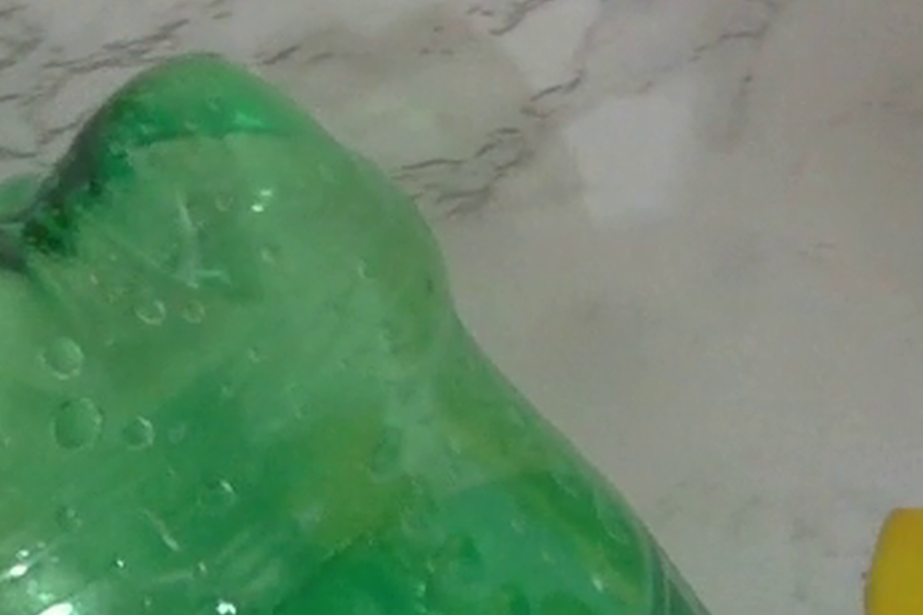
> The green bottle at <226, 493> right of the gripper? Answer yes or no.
no
